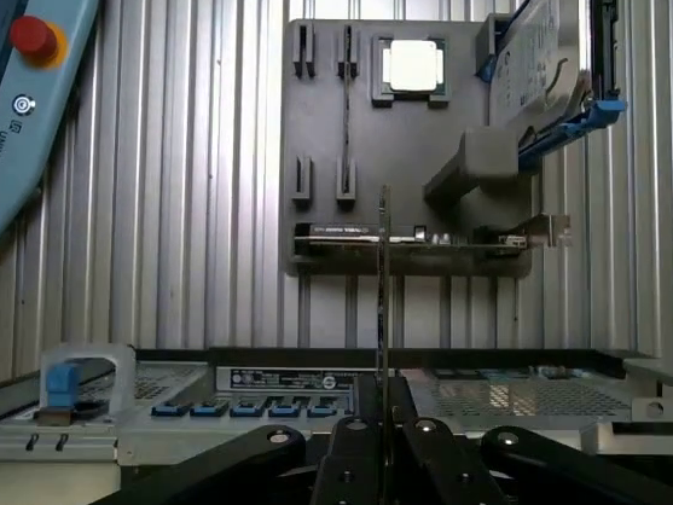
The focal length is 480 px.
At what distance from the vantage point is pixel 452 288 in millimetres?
399

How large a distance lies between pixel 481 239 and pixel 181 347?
0.259 metres

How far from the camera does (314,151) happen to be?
397mm

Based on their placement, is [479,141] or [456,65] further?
[456,65]

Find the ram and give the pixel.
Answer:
(383,289)

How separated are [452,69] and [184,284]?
0.950ft

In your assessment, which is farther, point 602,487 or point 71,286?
point 71,286

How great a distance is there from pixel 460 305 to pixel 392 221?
0.091 metres

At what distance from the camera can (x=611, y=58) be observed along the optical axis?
9.81 inches

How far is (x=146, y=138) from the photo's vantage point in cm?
40.8

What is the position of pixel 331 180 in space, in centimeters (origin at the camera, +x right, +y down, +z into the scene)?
(-0.4, -5.9, 39.5)

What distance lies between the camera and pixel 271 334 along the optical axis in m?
0.397

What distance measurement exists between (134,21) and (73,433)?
0.345 m

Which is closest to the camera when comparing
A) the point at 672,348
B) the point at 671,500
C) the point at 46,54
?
the point at 671,500

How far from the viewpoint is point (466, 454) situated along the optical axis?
9.4 centimetres

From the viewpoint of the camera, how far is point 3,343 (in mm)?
396

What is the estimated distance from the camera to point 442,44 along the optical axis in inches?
15.42

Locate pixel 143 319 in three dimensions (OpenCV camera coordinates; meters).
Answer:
(-0.161, 0.056, 0.397)
